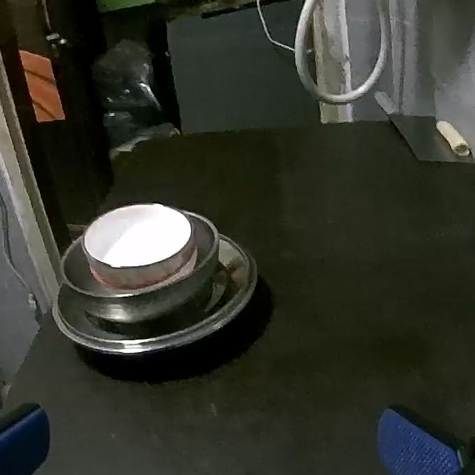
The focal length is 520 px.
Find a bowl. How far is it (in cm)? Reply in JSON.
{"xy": [139, 245], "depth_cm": 38.0}
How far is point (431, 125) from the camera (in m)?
0.698
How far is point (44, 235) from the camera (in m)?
1.214
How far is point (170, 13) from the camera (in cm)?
192.8
